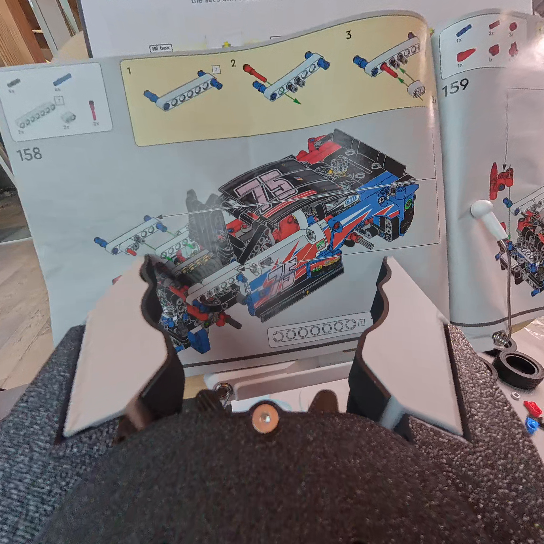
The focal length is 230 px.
camera range to the open instruction booklet seen at [265, 182]: 13.3 cm.
the surface at [224, 21] depth from viewpoint: 13.2 cm.
depth reading for the surface at [481, 205]: 13.7 cm.
lens-to-surface at [322, 249] distance: 13.9 cm.
